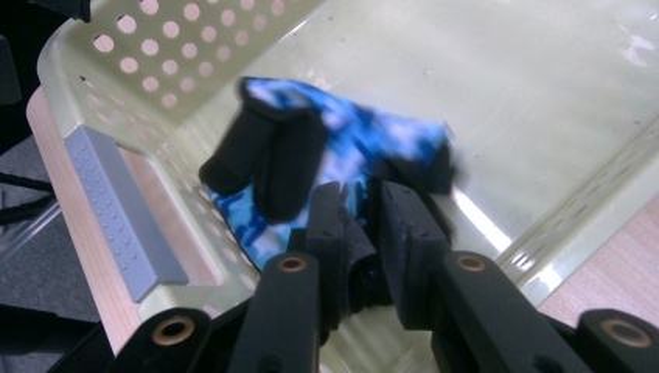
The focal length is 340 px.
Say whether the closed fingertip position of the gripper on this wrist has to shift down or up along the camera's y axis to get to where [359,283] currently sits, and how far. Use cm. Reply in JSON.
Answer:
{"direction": "down", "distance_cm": 1.8}

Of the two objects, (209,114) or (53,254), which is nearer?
(209,114)

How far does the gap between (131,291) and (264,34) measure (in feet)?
0.587

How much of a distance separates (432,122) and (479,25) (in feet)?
0.212

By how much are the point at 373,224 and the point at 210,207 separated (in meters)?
0.104

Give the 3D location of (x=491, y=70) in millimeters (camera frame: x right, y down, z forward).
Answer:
(86, -61, 177)

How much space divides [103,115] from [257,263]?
0.323 feet

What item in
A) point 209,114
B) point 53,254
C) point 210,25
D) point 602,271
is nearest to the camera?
point 602,271

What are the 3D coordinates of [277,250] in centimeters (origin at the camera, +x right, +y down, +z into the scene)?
(-2.1, 2.6, 13.7)

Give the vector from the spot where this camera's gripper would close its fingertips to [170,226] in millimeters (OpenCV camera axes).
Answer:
(-70, 9, 18)

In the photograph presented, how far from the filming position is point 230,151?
16.2 cm

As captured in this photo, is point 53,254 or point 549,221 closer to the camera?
point 549,221

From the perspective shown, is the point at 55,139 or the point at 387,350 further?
the point at 55,139

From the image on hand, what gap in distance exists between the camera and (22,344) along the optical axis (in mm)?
375

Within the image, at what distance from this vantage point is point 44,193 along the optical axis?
113.0 centimetres

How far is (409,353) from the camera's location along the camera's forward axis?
0.475ft

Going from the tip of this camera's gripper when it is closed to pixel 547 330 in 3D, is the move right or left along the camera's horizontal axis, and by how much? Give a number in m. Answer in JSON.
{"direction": "right", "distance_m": 0.025}

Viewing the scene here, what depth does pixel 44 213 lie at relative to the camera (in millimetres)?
1077

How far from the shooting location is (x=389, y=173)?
0.338 ft

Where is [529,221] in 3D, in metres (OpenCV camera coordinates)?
(0.088, 0.015, 0.148)

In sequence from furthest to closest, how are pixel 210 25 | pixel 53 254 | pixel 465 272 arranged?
pixel 53 254, pixel 210 25, pixel 465 272

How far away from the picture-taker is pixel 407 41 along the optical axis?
19.8cm

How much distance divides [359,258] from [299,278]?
2.4 centimetres

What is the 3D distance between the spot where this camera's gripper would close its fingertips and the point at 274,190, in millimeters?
46

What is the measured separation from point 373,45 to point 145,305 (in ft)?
0.588

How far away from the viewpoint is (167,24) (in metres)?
0.182

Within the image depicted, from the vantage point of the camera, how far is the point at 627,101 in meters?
0.153
